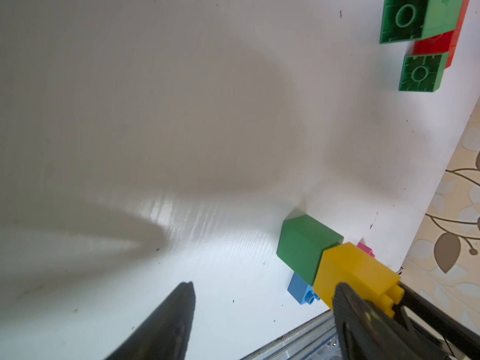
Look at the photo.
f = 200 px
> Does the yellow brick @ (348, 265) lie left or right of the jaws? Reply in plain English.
Easy: right.
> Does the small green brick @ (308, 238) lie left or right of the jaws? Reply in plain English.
Easy: right.
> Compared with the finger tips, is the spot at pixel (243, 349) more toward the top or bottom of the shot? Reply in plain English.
The spot at pixel (243, 349) is closer to the bottom edge than the finger tips.
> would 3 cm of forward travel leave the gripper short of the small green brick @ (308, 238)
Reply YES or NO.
YES
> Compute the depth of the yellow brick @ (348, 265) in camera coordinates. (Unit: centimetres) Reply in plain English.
I'd estimate 13.1 cm.
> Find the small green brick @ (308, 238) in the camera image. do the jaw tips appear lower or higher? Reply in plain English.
The jaw tips are lower in the camera image.
